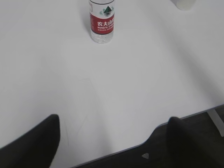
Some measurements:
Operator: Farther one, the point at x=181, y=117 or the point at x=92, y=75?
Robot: The point at x=92, y=75
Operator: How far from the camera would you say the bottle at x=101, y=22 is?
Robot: 42.4 cm
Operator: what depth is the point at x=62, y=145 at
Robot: 32.2 cm
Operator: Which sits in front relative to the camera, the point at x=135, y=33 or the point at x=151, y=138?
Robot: The point at x=151, y=138
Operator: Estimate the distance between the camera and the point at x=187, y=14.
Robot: 56.5 cm
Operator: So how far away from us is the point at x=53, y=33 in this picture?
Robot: 49.7 cm
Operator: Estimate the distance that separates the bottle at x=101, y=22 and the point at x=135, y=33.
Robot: 12.4 cm
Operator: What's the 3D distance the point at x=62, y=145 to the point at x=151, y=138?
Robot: 17.2 cm
